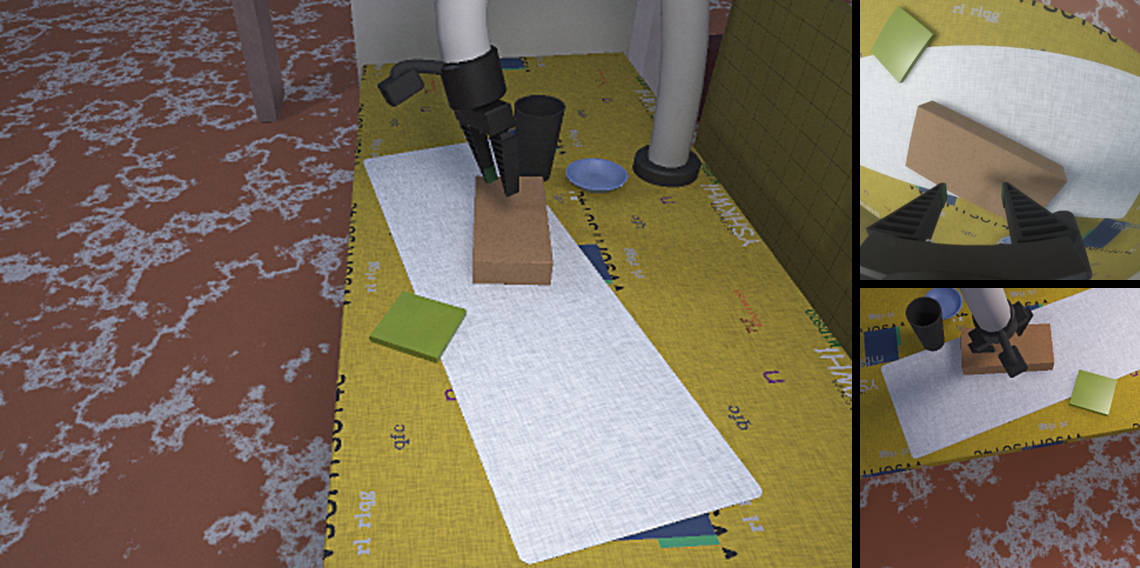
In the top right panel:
**What's the camera's distance to the box at [977, 160]? No need to be exact. Reply in plain English.**
Approximately 180 millimeters.

**Between the tile at [901, 43] and the spot at [988, 208], what's the distance? No need to be exact. Reply in plain English.**
Around 236 millimeters.

**Estimate the distance between the camera and the tile at [901, 43]. No need to be exact. Reply in plain English.**
I'd say 164 millimeters.

**From where this photo was taken, how far away is the spot at [988, 208]? No need to be exact. Reply in plain English.**
205 millimeters or so.

**Estimate the true distance between the spot at [947, 165] and the box at [977, 160]. No need to be exact. Reply in plain English.**
Best guess: 39 millimeters.

